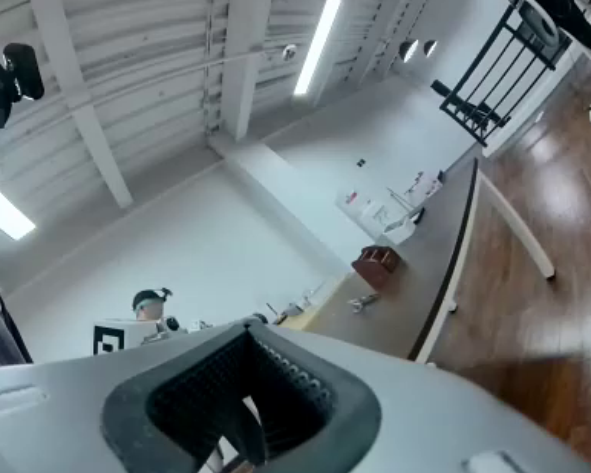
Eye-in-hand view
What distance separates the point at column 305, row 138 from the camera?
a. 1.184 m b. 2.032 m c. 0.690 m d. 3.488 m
d. 3.488 m
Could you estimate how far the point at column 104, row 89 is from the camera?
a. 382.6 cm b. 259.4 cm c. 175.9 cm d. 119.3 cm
d. 119.3 cm
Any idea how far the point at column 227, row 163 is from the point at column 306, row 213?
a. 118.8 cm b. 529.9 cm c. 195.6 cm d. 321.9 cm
a. 118.8 cm
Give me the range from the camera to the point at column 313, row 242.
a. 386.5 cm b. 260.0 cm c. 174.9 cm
b. 260.0 cm
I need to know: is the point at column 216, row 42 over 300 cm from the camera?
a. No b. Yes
a. No
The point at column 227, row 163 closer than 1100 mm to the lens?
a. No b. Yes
a. No
